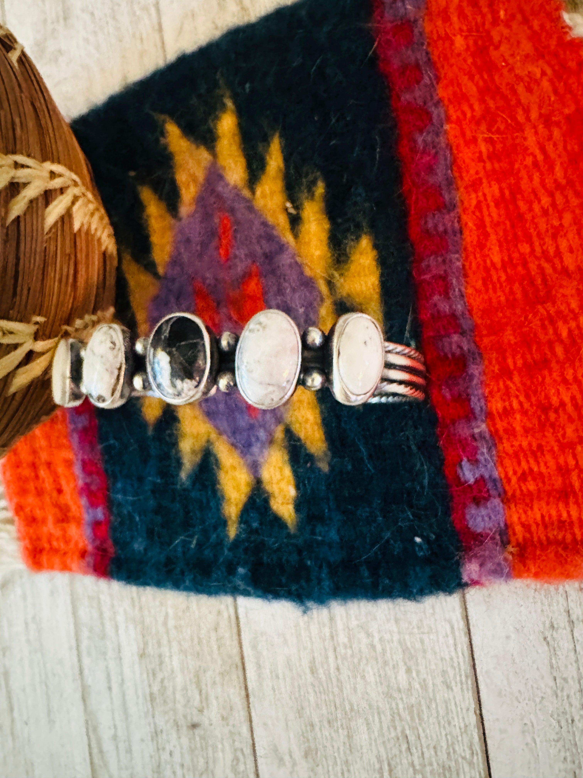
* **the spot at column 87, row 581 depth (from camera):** 23.6 centimetres
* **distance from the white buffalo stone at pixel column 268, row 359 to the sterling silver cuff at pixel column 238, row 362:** 0.5 centimetres
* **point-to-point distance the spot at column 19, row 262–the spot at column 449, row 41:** 9.5 centimetres
